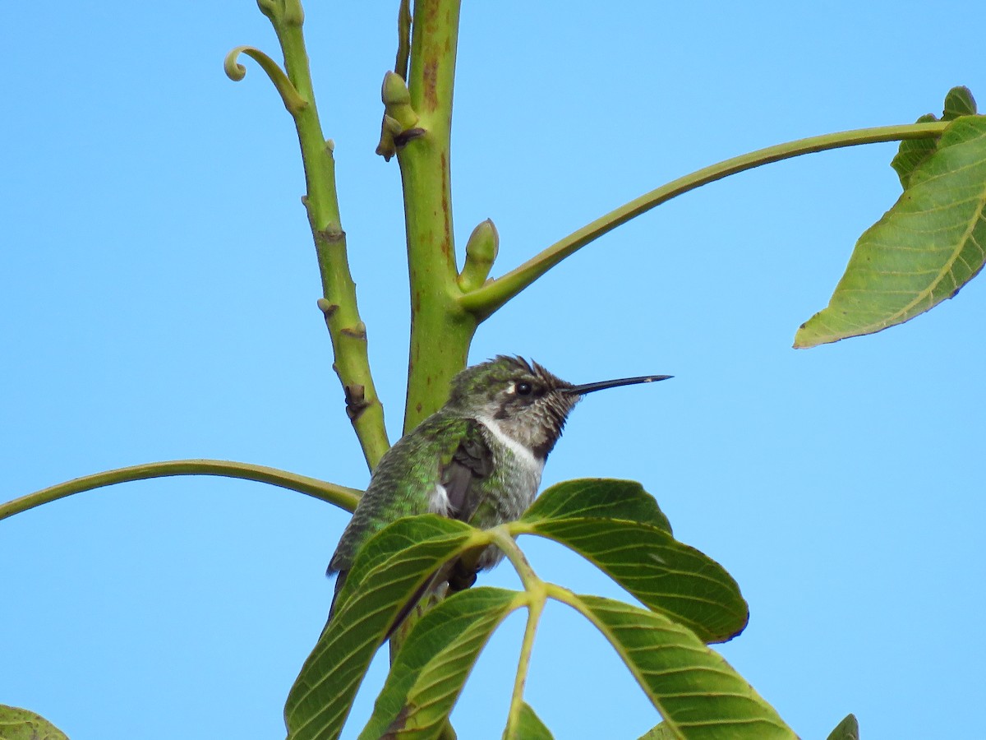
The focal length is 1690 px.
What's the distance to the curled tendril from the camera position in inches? ~11.1 inches
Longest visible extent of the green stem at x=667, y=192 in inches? ~3.2 inches
